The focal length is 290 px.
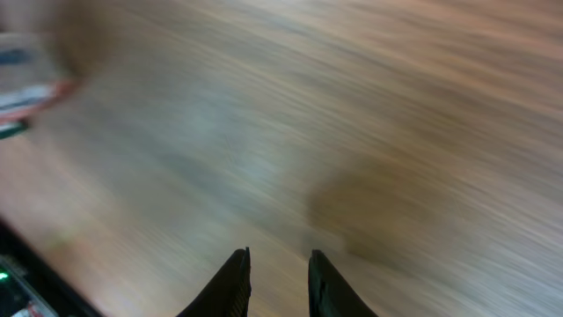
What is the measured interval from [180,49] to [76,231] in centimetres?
22.1

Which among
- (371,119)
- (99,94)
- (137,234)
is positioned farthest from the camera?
(137,234)

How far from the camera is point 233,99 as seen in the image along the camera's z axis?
99 millimetres

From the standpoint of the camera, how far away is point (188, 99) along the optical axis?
0.360 feet

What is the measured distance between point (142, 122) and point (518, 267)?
14.5 centimetres

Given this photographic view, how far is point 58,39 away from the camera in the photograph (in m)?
0.138

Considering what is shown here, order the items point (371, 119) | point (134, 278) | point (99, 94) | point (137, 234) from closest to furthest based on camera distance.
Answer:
point (371, 119)
point (99, 94)
point (137, 234)
point (134, 278)

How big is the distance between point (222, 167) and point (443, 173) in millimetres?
78

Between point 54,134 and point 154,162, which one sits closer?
point 154,162

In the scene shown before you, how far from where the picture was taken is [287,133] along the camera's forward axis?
93 mm

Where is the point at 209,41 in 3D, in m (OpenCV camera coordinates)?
(-0.023, -0.038, 0.094)

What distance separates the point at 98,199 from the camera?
191mm

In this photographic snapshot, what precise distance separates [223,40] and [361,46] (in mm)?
44

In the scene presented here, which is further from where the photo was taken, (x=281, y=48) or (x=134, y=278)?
(x=134, y=278)

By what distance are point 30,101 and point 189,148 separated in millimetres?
94

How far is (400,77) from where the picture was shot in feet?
0.230

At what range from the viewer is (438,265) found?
0.085 m

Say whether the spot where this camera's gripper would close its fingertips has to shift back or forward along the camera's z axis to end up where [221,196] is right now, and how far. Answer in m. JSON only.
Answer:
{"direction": "forward", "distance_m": 0.029}

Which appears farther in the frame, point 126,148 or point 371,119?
point 126,148

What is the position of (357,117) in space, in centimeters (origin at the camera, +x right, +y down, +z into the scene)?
(2.2, -1.1, 7.9)

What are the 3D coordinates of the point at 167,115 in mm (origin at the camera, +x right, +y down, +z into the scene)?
(-47, -18, 120)

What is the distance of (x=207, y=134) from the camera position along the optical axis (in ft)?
0.369

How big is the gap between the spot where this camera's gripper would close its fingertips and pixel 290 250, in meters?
0.021

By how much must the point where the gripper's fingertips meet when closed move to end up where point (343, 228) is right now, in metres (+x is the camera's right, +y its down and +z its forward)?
(0.022, -0.011, 0.003)

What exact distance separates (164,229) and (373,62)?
141 mm

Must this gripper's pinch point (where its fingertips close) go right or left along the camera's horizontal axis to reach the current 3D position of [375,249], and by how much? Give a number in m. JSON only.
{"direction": "right", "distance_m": 0.032}

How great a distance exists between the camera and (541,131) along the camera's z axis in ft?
0.199
